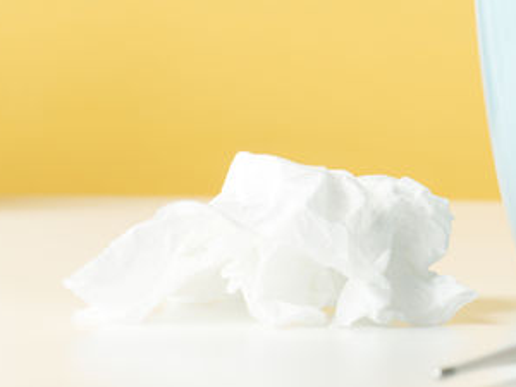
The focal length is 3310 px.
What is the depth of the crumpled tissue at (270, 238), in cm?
88.7
